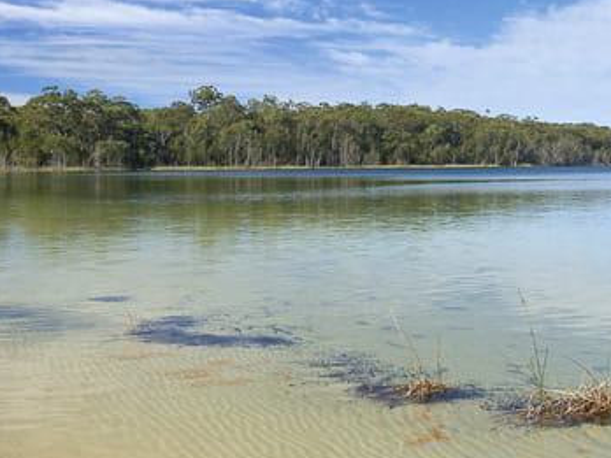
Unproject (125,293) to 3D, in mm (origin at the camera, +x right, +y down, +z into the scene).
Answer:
(-3105, 1122, 12549)

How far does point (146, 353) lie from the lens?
8764 mm

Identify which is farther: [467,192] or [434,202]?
[467,192]

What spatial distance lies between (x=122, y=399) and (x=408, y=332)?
14.5 feet

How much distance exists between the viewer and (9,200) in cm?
3750

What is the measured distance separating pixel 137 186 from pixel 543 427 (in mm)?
53826

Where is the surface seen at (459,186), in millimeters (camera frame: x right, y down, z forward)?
(12202, -3520, 61898)

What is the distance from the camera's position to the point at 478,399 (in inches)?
294

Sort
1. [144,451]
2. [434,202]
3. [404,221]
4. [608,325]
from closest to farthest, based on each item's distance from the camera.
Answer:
[144,451], [608,325], [404,221], [434,202]

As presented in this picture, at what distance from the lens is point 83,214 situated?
28.7m

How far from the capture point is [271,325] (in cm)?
1054

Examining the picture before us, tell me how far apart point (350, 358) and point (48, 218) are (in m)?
20.8

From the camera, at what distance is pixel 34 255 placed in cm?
1690

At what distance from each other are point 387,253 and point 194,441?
12516 millimetres

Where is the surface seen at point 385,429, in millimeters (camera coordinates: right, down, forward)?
(646, 1681, 6581)

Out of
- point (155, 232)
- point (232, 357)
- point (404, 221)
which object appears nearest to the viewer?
point (232, 357)

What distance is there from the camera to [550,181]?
250 feet

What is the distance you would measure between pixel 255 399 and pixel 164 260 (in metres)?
9.71

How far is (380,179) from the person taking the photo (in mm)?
81333

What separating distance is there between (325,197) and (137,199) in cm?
1098

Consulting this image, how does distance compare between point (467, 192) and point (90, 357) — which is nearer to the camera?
point (90, 357)

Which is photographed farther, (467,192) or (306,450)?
(467,192)

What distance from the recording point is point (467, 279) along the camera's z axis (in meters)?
14.7
